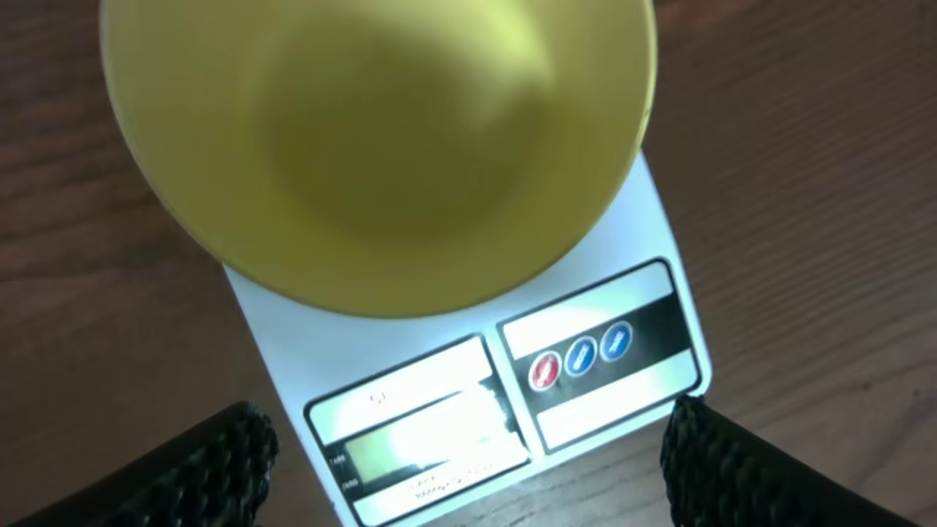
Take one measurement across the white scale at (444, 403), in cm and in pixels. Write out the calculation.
Actual size ≈ 15.1 cm
Edge pixels: (285, 407), (689, 293)
Apparent size = sqrt((689 - 285)^2 + (407 - 293)^2) = 420 px
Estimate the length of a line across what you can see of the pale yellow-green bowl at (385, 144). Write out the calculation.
Actual size ≈ 10.6 cm
Edge pixels: (136, 158), (633, 158)
Apparent size = 633 - 136 = 497 px
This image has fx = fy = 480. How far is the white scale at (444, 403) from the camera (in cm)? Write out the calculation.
Depth = focal length * actual size / apparent size = 480 * 15.1 / 420 = 17.3 cm
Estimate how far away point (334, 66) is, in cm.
14.0
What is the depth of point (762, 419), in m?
0.20
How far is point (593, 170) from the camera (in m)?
0.12
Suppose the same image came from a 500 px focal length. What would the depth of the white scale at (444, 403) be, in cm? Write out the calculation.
Depth = focal length * actual size / apparent size = 500 * 15.1 / 420 = 18.0 cm
